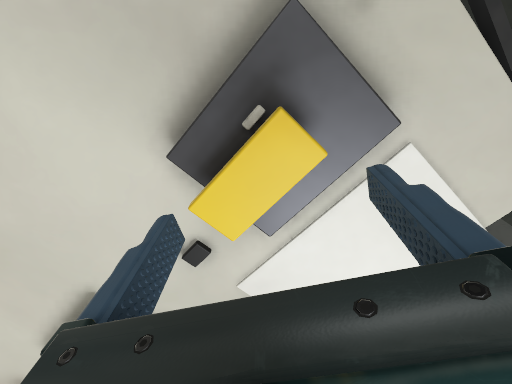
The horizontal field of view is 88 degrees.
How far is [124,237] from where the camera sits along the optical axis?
12.33 inches

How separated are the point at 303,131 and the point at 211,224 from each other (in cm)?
10.7

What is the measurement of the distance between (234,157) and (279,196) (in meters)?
0.047

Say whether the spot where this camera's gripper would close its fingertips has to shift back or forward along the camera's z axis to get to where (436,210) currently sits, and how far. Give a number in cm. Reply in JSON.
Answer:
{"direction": "back", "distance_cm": 5.9}

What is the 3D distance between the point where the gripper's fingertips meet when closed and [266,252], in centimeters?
18.0

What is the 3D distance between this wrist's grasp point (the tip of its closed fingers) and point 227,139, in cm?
9.8

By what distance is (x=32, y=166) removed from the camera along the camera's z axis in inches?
10.78

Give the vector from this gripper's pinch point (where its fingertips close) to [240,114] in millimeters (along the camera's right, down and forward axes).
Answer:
(-20, -72, 66)

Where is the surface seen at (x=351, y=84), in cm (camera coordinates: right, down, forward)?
(7.5, -8.4, 20.6)

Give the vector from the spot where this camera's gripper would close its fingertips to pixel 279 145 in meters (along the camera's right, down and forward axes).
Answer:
(0.010, -0.042, 0.039)

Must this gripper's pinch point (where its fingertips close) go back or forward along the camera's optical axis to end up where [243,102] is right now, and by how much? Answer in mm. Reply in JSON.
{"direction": "forward", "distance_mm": 61}

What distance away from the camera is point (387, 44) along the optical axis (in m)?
0.219

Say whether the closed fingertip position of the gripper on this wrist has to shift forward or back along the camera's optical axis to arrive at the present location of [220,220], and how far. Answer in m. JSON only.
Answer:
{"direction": "forward", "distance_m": 0.069}

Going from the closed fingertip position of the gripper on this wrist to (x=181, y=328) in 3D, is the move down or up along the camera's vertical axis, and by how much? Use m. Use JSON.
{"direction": "down", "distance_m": 0.024}

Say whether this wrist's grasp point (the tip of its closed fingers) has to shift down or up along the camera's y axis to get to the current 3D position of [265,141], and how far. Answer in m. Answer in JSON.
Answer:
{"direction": "up", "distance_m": 0.044}

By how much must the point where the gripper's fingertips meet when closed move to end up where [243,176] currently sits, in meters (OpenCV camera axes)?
(-0.017, -0.020, 0.051)

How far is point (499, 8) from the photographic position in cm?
21.2

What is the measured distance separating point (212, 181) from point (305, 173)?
7.2 centimetres

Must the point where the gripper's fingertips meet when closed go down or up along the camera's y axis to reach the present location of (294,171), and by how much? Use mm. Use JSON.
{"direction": "up", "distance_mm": 24}

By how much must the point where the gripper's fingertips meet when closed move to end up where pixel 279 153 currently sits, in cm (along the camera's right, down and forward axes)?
(1.0, -3.6, 4.2)
